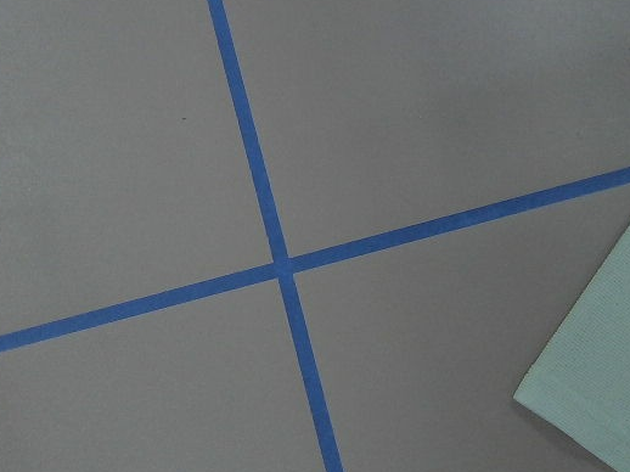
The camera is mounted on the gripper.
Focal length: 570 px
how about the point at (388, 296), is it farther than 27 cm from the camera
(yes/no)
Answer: yes
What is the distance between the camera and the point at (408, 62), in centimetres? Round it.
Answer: 37 cm
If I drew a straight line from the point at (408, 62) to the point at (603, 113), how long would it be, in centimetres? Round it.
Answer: 13 cm
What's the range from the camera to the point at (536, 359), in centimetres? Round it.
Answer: 34 cm
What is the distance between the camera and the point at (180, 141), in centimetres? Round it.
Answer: 37 cm
